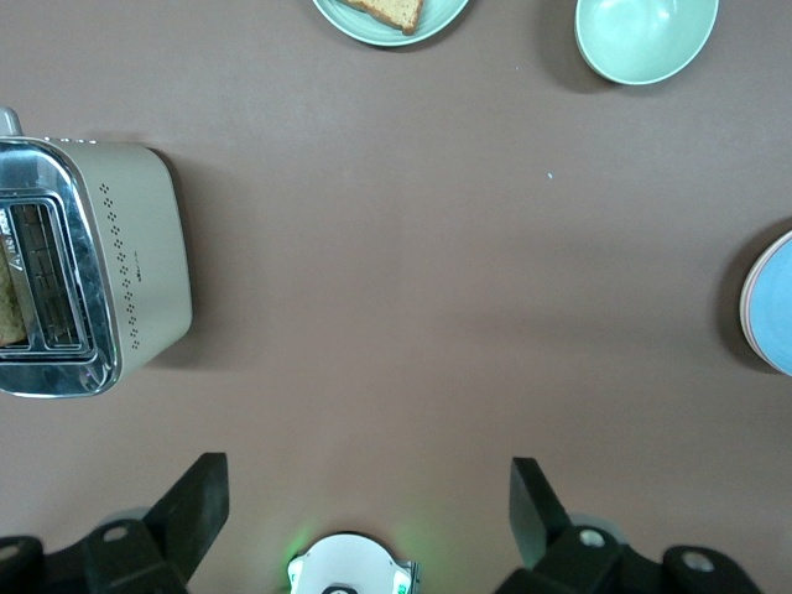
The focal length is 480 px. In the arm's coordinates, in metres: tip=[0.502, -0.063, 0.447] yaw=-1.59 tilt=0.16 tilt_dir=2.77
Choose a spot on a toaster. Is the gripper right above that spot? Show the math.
Toaster: at (94, 281)
Going straight down, the gripper lands at: (411, 266)
Error right in the image ≈ -0.295 m
Error up in the image ≈ 0.016 m (measured parallel to the ground, though from here the point appears below the landing spot)
Image right, in the arm's axes = (cos(yaw), sin(yaw)) = (cos(-1.59), sin(-1.59)) = (-0.019, -1.000)
Image up, in the arm's axes = (-sin(yaw), cos(yaw)) = (1.000, -0.019)
Move = error right * image right + error up * image up = -0.295 * (-0.019, -1.000) + 0.016 * (1.000, -0.019) = (0.022, 0.295) m
Goal = tip + move = (0.502, -0.063) + (0.022, 0.295) = (0.524, 0.232) m
Length of the move = sqrt(0.022^2 + 0.295^2) = 0.296 m
Lined up (within 0.02 m)? 0.296 >= 0.02, so no
